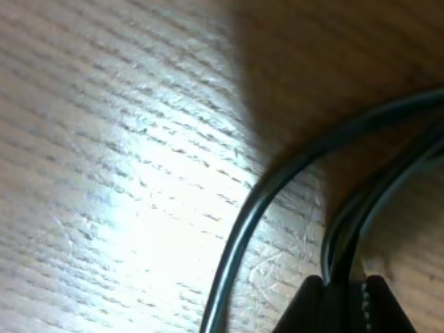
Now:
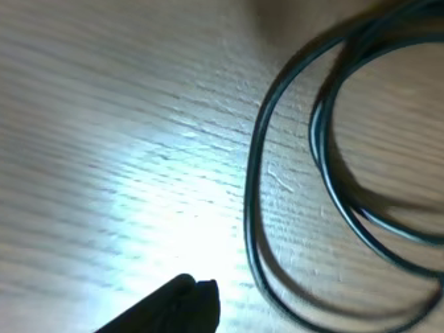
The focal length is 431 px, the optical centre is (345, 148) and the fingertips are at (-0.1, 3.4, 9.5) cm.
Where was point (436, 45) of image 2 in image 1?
out of view
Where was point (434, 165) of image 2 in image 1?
out of view
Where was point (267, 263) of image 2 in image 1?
out of view
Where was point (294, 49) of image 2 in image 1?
[319, 102]
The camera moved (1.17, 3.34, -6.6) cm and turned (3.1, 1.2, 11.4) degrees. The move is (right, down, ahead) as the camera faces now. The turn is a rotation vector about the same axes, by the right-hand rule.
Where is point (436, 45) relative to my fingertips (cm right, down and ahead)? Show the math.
In image 1: out of view, so can't triangulate
Depth ~ 16.1 cm
Right of the camera = (x - centre x) * depth / focal length = (436 - 345) * 16.1 / 431 = 3.4 cm
Down from the camera = (y - centre y) * depth / focal length = (45 - 148) * 16.1 / 431 = -3.8 cm
Offset = (right, down, depth) - fingertips = (3.4, -3.8, 16.1) - (-0.1, 3.4, 9.5) = (3.5, -7.2, 6.6) cm
If I closed now, would that point be between the fingertips? no
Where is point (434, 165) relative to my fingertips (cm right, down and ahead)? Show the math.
In image 1: out of view, so can't triangulate
Depth ~ 17.8 cm
Right of the camera = (x - centre x) * depth / focal length = (434 - 345) * 17.8 / 431 = 3.7 cm
Down from the camera = (y - centre y) * depth / focal length = (165 - 148) * 17.8 / 431 = 0.7 cm
Offset = (right, down, depth) - fingertips = (3.7, 0.7, 17.8) - (-0.1, 3.4, 9.5) = (3.8, -2.7, 8.3) cm
If I closed now, would that point be between the fingertips? no
